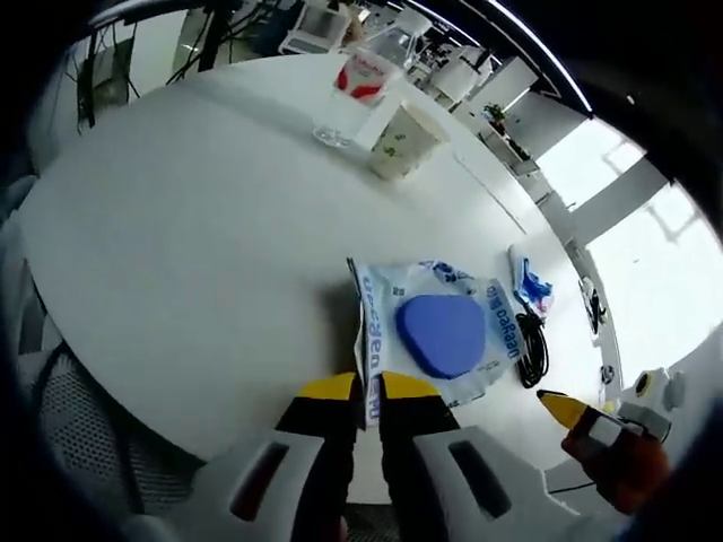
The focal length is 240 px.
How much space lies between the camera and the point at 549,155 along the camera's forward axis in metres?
3.08

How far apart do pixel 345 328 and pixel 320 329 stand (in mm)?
18

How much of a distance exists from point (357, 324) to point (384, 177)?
0.17m

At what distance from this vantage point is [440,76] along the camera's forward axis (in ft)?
6.06

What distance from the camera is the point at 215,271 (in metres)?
0.12

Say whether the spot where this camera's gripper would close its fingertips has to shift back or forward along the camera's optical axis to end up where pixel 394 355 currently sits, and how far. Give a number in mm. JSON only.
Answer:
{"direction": "forward", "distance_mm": 34}

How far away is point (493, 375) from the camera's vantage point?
0.646 feet

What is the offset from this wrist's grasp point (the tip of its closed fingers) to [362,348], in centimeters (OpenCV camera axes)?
(-0.2, -0.3, 1.5)

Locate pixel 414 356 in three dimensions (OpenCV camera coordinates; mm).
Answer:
(33, 64, 166)

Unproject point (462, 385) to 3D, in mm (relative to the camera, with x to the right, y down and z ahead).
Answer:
(80, 99, 176)

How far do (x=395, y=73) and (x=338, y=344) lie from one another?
0.765 feet

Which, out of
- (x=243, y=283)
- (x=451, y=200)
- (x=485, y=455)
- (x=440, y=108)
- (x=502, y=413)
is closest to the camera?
(x=485, y=455)

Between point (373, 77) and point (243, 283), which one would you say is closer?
point (243, 283)

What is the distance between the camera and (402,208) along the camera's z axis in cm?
25.2

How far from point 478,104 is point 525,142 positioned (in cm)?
146.0

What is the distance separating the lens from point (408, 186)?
0.922 ft

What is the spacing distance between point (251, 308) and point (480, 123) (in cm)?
346.9

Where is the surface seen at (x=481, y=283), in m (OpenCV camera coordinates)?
(0.124, 0.016, 0.241)

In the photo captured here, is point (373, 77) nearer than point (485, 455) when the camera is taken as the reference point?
No

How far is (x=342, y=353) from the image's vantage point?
144mm

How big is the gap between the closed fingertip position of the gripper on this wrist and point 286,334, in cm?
4.8

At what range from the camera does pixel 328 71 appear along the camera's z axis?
37.8 cm

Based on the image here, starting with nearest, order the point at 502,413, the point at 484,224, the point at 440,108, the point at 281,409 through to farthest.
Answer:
the point at 281,409, the point at 502,413, the point at 484,224, the point at 440,108

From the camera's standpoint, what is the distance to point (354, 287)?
0.17 meters

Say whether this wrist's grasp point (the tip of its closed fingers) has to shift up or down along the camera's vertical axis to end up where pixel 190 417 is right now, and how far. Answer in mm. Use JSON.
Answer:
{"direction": "down", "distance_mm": 26}

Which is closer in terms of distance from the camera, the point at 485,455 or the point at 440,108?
the point at 485,455

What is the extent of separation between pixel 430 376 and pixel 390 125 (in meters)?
0.23
